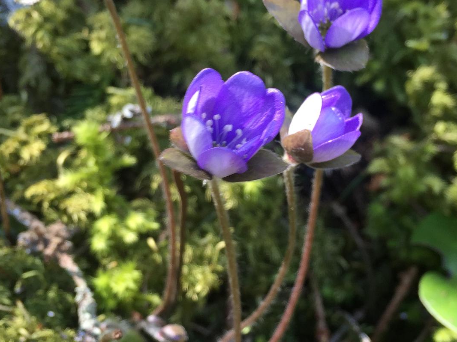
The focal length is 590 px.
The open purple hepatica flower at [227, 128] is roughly 0.022 m across.
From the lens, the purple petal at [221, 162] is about 0.105 m away.
